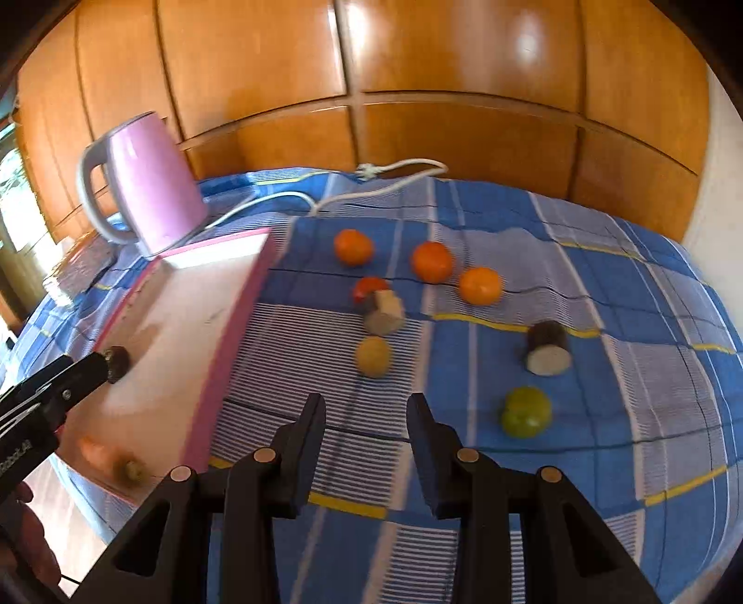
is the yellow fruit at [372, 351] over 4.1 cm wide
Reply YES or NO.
NO.

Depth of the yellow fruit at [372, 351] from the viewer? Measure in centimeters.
19.0 cm.

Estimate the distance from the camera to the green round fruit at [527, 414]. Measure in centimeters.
14.0 cm.

